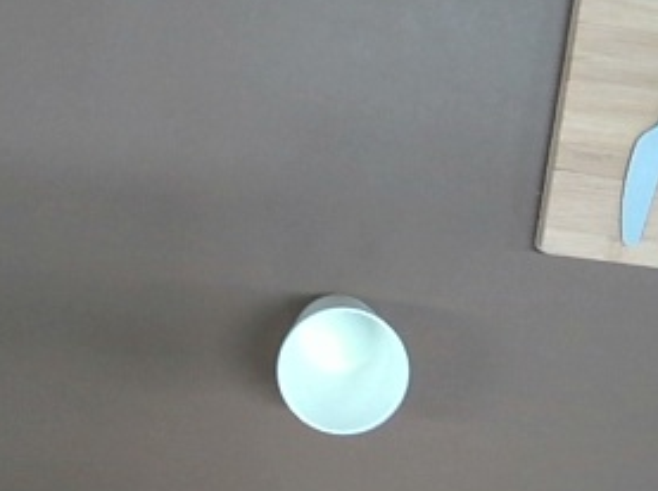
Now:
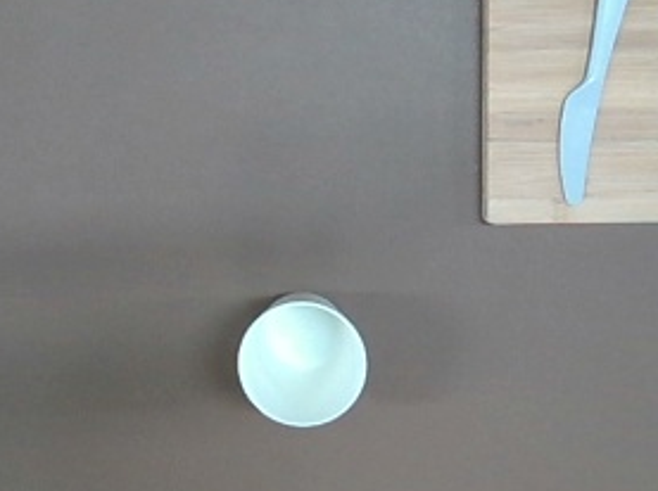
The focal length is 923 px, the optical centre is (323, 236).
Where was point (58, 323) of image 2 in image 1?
[90, 292]
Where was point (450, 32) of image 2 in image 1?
[532, 53]
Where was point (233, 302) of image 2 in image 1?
[274, 295]
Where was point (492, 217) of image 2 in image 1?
[546, 246]
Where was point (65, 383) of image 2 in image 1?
[89, 353]
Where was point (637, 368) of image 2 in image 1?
out of view
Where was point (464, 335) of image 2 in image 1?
[498, 360]
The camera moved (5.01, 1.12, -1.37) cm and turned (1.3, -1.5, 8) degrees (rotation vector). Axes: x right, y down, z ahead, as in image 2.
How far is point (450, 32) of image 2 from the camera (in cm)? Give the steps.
In image 1: (532, 53)
Lens distortion: small
With the camera's turn undone = (532, 53) rotated by (-1.3, 1.5, -8) degrees = (530, 45)
Parallax in x = 530 − 450 = 80 px
Pixels from centre = 530 − 323 = 207 px
Depth = (focal length × move right − pixels from centre × move ahead) / parallax = (923 × 5.01 − 207 × (-1.37)) / 80 = (4624.23 − (-283.59)) / 80 = 4907.82 / 80 = 61.3 cm
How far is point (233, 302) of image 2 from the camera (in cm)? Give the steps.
In image 1: (274, 295)
Lens distortion: small
With the camera's turn undone = (274, 295) rotated by (-1.3, 1.5, -8) degrees = (308, 321)
Parallax in x = 308 − 233 = 75 px
Pixels from centre = 308 − 323 = -15 px
Depth = (focal length × move right − pixels from centre × move ahead) / parallax = (923 × 5.01 − (-15) × (-1.37)) / 75 = (4624.23 − 20.55) / 75 = 4603.68 / 75 = 61.4 cm
